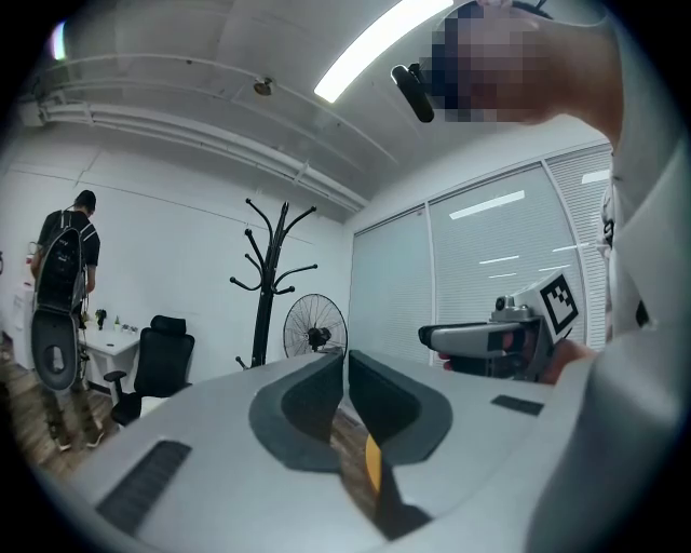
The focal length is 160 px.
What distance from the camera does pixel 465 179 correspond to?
3.711ft

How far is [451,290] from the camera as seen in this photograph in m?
1.124

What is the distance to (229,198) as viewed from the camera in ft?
5.112

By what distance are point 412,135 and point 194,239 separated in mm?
2899

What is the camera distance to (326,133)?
180.4cm

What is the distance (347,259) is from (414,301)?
3.701 feet

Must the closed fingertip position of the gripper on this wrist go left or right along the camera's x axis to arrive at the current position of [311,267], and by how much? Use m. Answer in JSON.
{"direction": "left", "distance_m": 0.155}

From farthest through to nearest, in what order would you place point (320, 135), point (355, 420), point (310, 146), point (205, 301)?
1. point (310, 146)
2. point (320, 135)
3. point (355, 420)
4. point (205, 301)

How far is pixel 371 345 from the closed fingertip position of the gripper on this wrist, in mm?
1687

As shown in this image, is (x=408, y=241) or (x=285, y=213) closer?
(x=285, y=213)

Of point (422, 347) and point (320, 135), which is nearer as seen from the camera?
point (422, 347)

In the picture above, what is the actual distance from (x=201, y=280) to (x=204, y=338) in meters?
0.586

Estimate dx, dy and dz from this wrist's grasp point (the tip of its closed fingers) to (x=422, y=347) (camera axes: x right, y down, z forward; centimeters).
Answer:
(64.5, 54.8, 110.1)

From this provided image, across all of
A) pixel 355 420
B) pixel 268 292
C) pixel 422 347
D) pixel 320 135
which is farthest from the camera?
pixel 320 135

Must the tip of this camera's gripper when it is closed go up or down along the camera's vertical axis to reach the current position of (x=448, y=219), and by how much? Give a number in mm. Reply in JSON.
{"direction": "up", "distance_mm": 533}

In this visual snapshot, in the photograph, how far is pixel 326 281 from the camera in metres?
2.203

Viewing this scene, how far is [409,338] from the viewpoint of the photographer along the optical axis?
132.2 cm

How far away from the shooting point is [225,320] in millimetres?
1420

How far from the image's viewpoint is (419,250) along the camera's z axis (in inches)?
56.18

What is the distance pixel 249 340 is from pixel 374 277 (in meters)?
1.533

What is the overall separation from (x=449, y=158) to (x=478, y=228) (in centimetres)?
87.3

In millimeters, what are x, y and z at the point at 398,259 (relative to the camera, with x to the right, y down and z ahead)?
(555, -154, 1594)

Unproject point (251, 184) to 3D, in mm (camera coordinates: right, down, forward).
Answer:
(-1165, -1140, 1727)

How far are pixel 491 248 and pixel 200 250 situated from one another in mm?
2574

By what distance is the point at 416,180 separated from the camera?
1.586 meters

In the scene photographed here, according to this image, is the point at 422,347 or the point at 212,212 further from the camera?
the point at 212,212

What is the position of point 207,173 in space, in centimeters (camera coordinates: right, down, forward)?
(-160.2, -119.8, 139.5)
